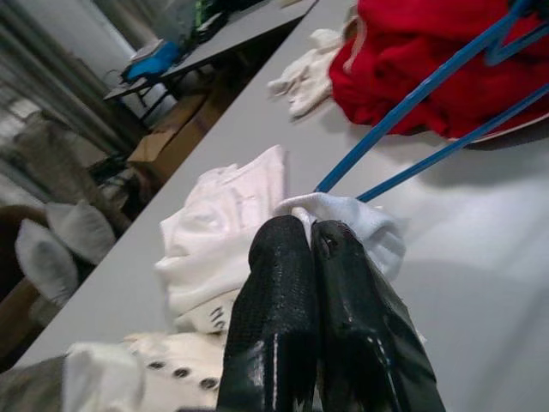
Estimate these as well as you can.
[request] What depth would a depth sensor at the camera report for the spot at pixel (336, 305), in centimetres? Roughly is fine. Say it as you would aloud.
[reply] Six centimetres
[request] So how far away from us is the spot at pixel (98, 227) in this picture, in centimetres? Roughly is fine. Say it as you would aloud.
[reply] One hundred twenty centimetres
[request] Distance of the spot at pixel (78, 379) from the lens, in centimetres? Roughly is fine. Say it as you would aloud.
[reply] Twenty centimetres
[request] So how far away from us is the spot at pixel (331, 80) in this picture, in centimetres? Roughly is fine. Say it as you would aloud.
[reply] Forty-three centimetres
